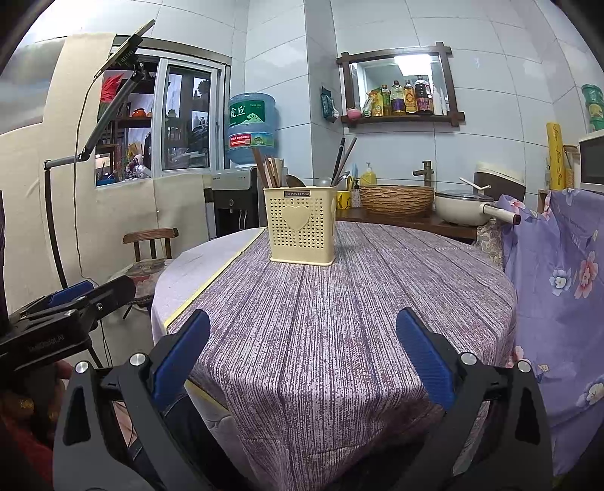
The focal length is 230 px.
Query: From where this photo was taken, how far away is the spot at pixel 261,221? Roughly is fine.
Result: The depth is 44 inches.
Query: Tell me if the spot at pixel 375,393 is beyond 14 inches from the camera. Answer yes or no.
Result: no
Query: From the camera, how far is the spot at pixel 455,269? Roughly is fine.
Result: 16 inches from the camera.
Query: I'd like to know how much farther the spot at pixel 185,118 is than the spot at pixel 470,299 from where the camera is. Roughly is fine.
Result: My estimate is 31 inches.
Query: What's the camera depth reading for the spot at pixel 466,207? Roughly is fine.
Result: Roughly 28 inches.
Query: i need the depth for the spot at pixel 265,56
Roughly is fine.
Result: Roughly 43 inches from the viewpoint.
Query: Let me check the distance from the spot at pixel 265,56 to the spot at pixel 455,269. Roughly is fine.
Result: About 60 inches apart.
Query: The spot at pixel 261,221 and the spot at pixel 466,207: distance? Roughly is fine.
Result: Around 36 inches, point to point.
